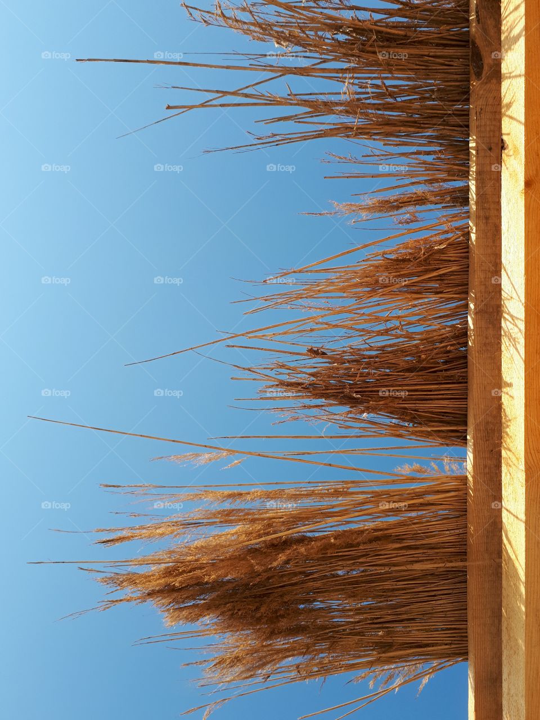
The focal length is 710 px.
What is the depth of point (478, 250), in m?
1.135
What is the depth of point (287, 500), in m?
1.209
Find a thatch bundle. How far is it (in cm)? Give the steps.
Position in the image: (322, 568)
Edge pixels: (100, 575), (463, 580)
Span in pixels = √((463 − 100)² + (580 − 575)²) = 363 px
True span ≈ 62.0 cm
Distance = focal length × true span / span in pixels = 710 × 62.0 / 363 = 121.3 cm
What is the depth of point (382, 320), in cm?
120.5
